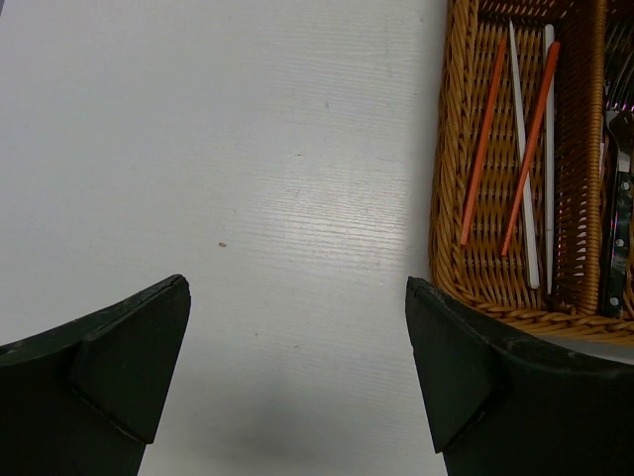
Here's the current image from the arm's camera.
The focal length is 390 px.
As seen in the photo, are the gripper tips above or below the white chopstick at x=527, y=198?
In the photo, the gripper tips are below the white chopstick at x=527, y=198.
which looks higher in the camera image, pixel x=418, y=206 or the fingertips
In the camera image, pixel x=418, y=206 appears higher than the fingertips.
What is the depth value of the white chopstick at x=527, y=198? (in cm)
Around 30.9 cm.
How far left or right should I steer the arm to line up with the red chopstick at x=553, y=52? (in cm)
21.0 cm right, approximately.
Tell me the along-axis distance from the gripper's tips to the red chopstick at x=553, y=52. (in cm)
The red chopstick at x=553, y=52: 25.0 cm.
